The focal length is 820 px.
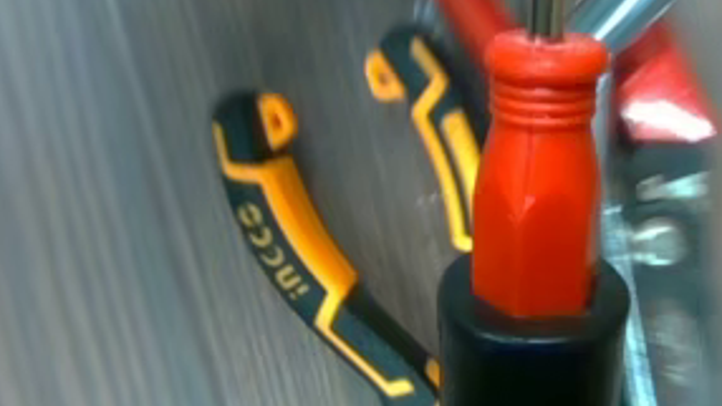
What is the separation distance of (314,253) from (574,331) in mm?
134

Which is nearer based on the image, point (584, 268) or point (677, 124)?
point (584, 268)

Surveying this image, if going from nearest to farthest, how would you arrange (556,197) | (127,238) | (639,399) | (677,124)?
(556,197) < (677,124) < (639,399) < (127,238)

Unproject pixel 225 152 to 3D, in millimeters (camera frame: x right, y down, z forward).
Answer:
(-29, -12, 194)

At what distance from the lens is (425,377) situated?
201 millimetres

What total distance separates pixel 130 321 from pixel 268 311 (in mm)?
37

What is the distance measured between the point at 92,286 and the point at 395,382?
0.286 ft

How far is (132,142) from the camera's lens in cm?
22.5

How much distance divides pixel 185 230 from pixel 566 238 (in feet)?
0.561

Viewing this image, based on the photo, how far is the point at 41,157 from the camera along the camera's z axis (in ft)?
0.755

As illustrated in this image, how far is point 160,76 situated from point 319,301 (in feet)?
0.237

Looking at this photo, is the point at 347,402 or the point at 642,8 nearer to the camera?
the point at 642,8

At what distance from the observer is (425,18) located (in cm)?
20.2

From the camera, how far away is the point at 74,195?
0.230 metres

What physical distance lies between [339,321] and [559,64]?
0.141 metres

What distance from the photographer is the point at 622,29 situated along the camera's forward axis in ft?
0.547

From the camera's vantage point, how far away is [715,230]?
20.0cm

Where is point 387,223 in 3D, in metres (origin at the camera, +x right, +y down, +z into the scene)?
(0.008, 0.005, 0.216)

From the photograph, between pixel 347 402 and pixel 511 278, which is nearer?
pixel 511 278

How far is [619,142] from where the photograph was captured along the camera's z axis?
191mm

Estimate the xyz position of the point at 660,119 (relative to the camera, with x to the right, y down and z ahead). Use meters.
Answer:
(0.071, -0.020, 0.186)

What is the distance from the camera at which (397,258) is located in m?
0.217

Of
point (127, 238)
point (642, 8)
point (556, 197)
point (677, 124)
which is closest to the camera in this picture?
point (556, 197)
